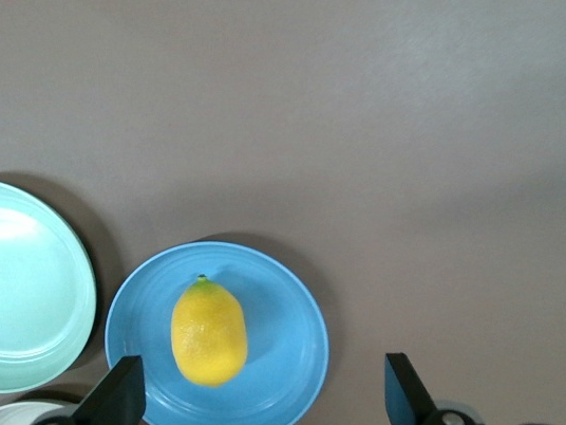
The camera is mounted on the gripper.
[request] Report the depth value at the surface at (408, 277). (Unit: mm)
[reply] About 359 mm.
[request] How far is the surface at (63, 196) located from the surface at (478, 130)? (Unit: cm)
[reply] Around 36.2 cm, point to point.
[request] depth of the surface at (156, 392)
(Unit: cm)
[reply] I'd say 37.2 cm.
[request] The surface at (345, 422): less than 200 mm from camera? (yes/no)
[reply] No.
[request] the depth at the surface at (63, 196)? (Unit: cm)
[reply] I'd say 36.4 cm.
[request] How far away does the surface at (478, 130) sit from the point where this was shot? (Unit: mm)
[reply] 335 mm.
